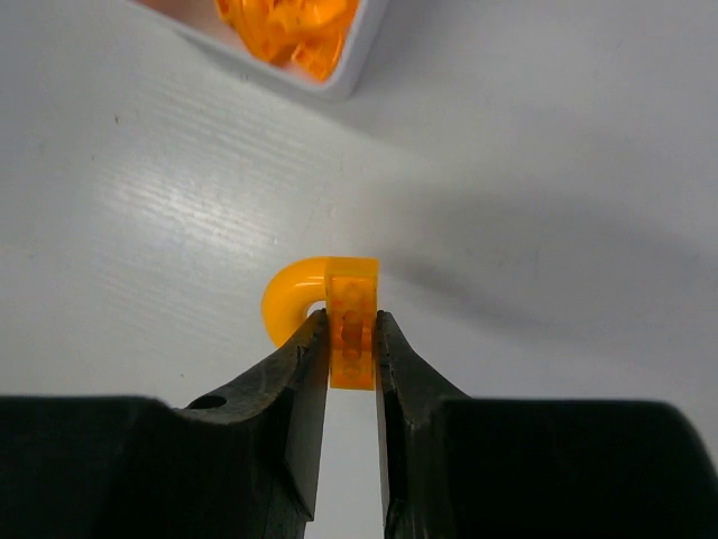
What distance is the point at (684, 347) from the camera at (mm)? 233 mm
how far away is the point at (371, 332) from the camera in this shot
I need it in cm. 11.9 cm
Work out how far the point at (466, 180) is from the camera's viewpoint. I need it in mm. 210 mm
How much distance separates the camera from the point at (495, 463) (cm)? 3.1 cm
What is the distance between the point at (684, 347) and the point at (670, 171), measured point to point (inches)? 3.8 in
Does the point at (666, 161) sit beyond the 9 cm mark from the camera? Yes
